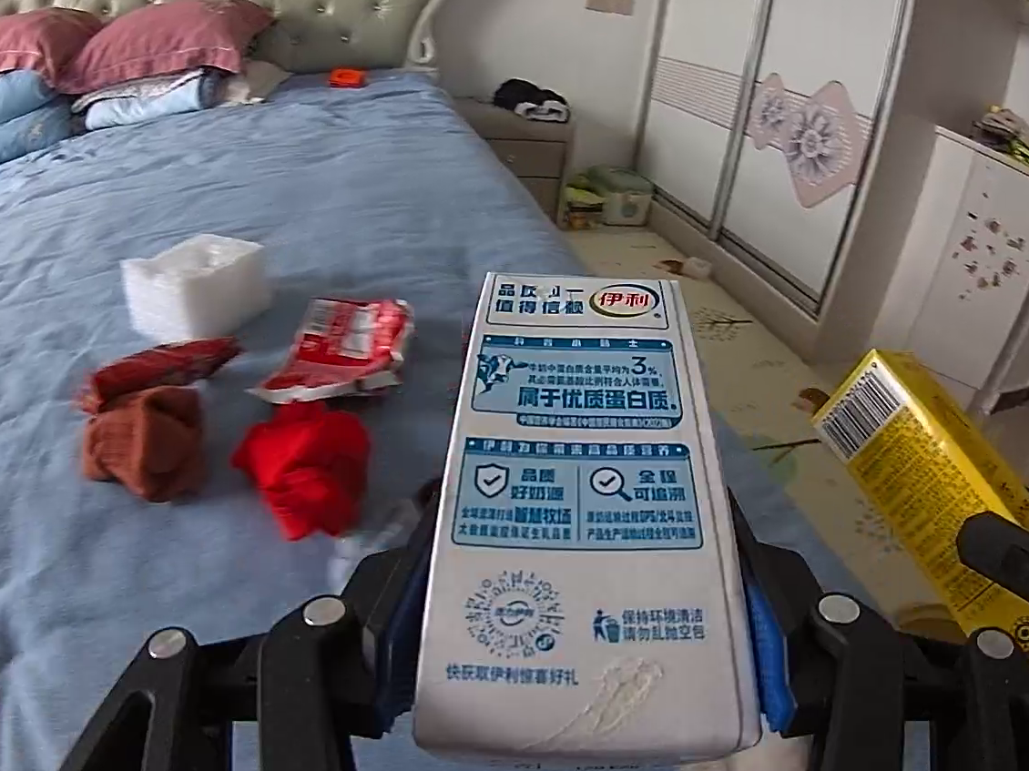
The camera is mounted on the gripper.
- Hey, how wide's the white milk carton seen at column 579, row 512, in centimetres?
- ~5.0 centimetres
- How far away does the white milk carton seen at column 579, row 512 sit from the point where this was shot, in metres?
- ~0.092 metres
